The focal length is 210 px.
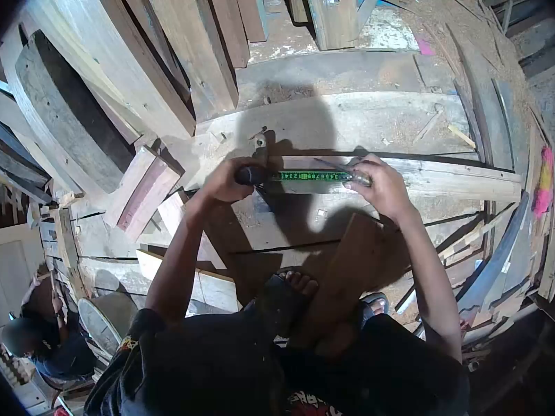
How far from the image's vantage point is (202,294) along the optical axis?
1.723 ft

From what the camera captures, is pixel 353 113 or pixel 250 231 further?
pixel 250 231

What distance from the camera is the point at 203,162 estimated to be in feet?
1.798

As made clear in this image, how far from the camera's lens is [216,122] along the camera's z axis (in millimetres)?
526

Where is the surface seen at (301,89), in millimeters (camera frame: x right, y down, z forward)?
(58, -300, 481)

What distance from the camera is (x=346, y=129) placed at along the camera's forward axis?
48.1 centimetres

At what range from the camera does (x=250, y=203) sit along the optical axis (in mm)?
540

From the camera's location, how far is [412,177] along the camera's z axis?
1.341ft

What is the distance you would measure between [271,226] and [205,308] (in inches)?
14.44

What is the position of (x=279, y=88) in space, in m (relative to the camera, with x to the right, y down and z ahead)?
(0.002, -0.308, 0.488)

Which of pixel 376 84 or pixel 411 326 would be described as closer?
pixel 376 84

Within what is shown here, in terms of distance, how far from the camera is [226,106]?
48.9 centimetres

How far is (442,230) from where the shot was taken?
472 millimetres

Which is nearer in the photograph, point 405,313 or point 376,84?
point 376,84

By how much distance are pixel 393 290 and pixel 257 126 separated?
0.592 m

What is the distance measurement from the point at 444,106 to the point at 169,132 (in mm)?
754

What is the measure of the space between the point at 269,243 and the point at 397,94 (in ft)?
1.735

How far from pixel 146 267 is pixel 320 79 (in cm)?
75.6

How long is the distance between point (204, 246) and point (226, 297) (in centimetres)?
13.9

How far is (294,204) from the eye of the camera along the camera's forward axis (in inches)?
21.01

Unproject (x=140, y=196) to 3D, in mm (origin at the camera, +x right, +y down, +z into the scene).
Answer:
(-390, -33, 519)
